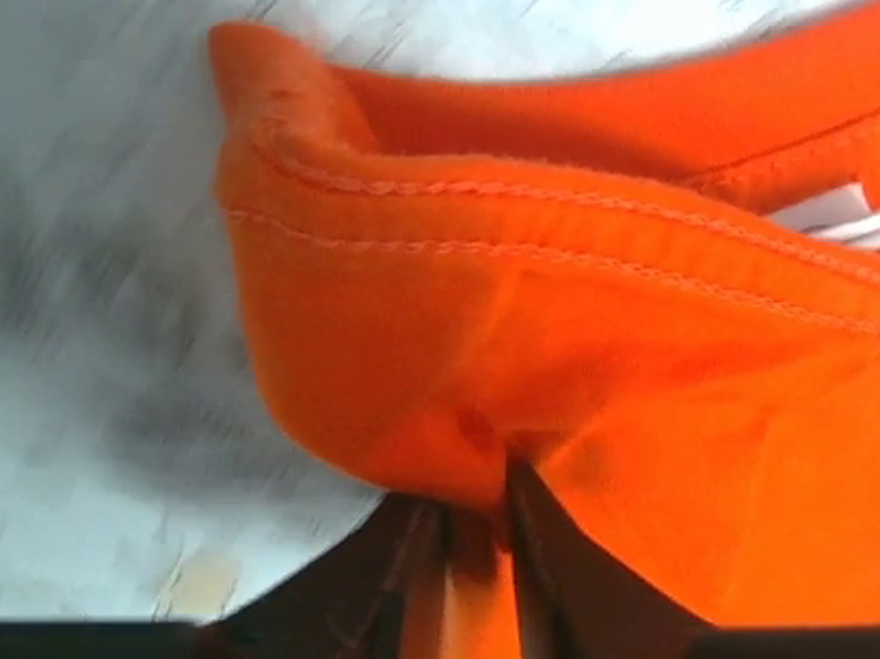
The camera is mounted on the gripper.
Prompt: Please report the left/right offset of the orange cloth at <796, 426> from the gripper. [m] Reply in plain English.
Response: The lateral shift required before the jaws line up with the orange cloth at <796, 426> is 0.061 m to the right.

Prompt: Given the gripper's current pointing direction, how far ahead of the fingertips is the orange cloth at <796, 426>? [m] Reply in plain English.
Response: The fingertips would come level with the orange cloth at <796, 426> after a forward move of 0.013 m.

